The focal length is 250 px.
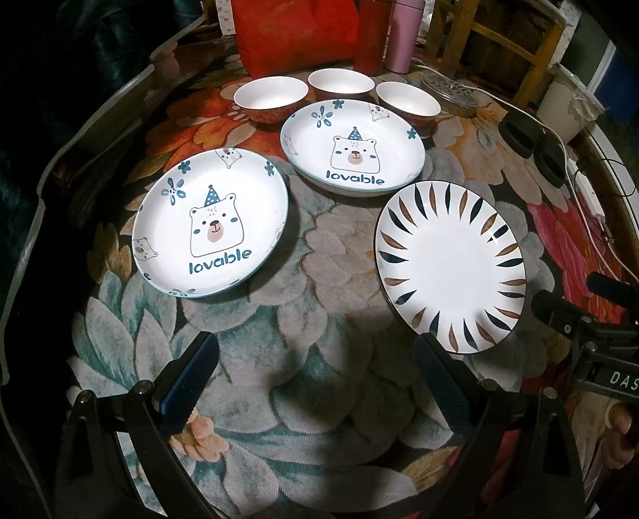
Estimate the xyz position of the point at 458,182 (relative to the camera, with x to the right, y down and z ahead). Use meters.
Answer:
(0.205, -0.122, 0.303)

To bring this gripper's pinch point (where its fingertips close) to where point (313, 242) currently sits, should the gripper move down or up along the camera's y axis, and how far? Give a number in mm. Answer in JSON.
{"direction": "up", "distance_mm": 60}

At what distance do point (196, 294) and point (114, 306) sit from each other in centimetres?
14.6

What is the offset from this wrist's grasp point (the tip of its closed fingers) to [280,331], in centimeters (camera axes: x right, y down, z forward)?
(-3.6, 2.7, 9.3)

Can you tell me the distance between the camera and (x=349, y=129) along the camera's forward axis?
32.1cm

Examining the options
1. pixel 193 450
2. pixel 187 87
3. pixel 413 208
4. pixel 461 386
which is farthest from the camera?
pixel 187 87

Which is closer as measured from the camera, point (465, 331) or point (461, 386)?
point (461, 386)

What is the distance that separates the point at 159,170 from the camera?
301mm

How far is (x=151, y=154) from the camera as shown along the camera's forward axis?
31.6 cm

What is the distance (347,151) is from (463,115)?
312mm

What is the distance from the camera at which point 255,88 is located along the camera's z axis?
1.036 feet

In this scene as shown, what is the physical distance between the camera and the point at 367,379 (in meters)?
0.210

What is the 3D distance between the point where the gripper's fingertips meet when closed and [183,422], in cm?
8.4

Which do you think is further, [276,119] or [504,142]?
[504,142]

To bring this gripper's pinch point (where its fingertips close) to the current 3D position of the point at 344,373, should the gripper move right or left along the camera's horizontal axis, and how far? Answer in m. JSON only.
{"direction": "right", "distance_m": 0.024}

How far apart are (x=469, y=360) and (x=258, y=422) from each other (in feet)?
0.737

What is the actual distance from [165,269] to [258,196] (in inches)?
5.29

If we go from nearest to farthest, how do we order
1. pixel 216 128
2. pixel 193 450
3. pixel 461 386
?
pixel 461 386 → pixel 193 450 → pixel 216 128

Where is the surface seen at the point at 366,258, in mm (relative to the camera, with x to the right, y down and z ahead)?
(51, -8, 256)

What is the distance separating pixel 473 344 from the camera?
201mm

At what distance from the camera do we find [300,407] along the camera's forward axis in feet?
0.655

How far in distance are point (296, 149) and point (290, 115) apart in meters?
0.072

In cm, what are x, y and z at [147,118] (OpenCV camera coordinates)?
(-36.3, -31.2, 35.4)

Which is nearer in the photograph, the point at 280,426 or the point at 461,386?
the point at 461,386

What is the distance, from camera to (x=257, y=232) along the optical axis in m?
0.253

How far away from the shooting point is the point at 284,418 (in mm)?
195

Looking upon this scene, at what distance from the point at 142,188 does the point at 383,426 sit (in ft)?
1.432
